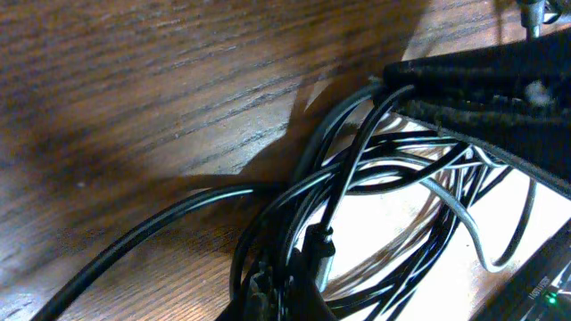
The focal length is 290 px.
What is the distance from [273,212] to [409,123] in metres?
0.06

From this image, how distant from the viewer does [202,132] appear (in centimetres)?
6.8

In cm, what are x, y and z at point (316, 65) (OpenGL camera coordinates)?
(0.8, 2.6, -7.8)

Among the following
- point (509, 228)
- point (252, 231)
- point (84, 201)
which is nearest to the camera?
point (84, 201)

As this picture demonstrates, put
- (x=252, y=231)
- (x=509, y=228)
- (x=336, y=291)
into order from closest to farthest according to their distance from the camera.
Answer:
(x=252, y=231)
(x=336, y=291)
(x=509, y=228)

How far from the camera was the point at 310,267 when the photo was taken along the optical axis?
0.09 meters

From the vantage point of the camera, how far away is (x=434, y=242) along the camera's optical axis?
0.16 metres

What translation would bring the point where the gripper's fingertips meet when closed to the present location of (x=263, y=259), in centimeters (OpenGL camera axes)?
(-0.6, 0.5, 1.1)

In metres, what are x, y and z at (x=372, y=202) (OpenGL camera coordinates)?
(0.035, -0.017, -0.119)

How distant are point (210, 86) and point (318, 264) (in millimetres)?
58

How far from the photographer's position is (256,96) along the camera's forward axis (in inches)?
2.85

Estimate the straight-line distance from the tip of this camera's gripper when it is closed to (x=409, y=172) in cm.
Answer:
5.7

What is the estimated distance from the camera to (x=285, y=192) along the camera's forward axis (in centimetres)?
8.5

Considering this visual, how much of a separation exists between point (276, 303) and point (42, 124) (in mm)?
57

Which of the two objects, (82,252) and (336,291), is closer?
(82,252)

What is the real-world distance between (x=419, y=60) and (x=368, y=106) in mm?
21

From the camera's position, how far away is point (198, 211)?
7.6 centimetres

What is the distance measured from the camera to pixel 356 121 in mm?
94

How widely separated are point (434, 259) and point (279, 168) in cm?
12.4

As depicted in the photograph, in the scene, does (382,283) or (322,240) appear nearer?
(322,240)

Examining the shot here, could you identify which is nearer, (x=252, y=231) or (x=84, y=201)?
(x=84, y=201)

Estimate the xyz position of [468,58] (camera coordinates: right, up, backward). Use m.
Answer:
(0.044, 0.025, -0.069)

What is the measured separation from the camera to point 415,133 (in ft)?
0.35

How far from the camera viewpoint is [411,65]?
0.265 ft

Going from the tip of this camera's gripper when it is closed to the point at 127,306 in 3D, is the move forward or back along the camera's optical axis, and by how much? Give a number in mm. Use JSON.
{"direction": "back", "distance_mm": 20}

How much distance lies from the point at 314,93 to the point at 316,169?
2.3 cm

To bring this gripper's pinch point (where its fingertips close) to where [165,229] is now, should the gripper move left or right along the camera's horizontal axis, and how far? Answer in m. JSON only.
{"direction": "left", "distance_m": 0.029}
